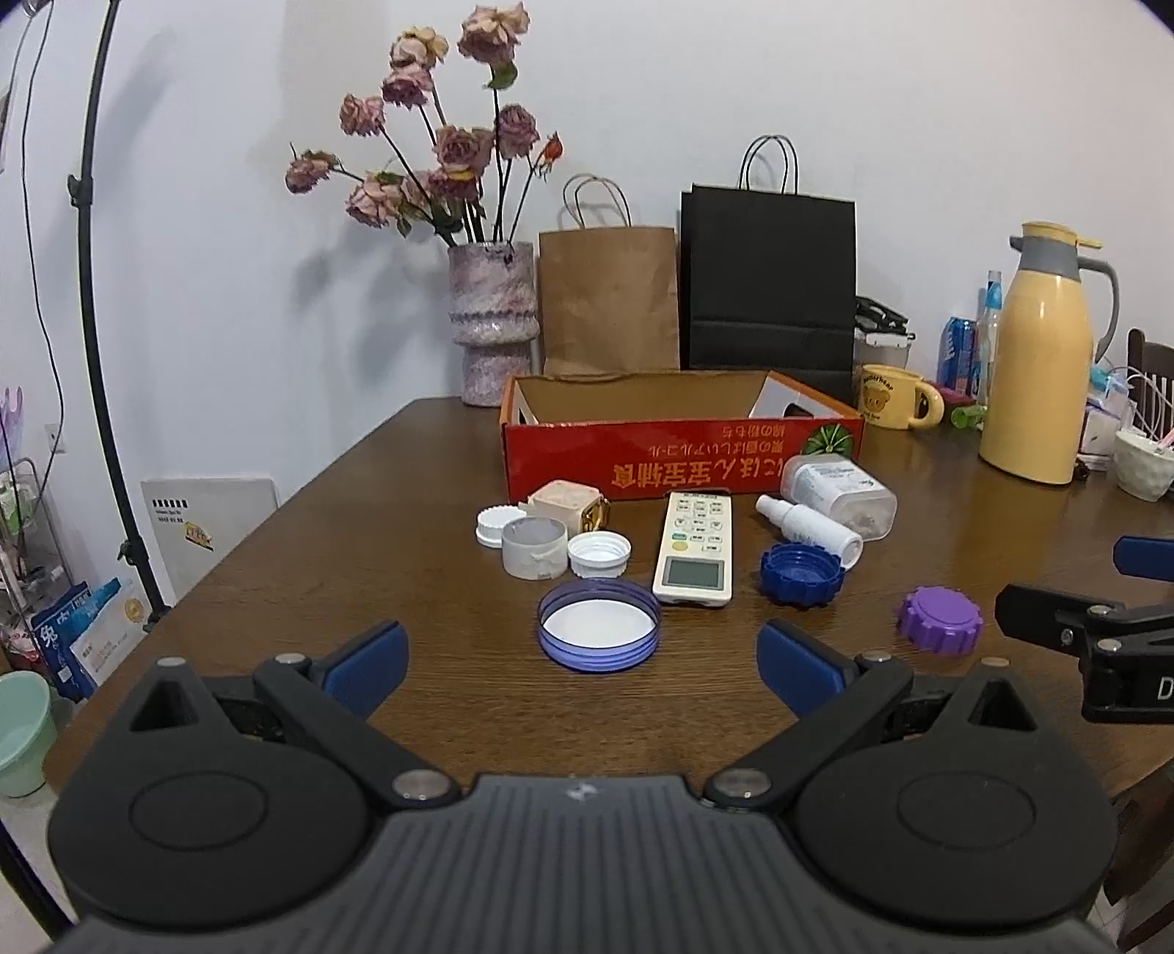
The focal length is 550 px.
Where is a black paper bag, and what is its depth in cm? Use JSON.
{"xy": [768, 263], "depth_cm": 71.0}
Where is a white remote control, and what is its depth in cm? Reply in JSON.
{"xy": [695, 571], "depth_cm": 33.4}
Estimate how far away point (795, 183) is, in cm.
75.1
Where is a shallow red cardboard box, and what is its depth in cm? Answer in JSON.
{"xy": [658, 432], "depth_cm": 44.7}
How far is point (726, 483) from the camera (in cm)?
47.4
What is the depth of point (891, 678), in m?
0.08
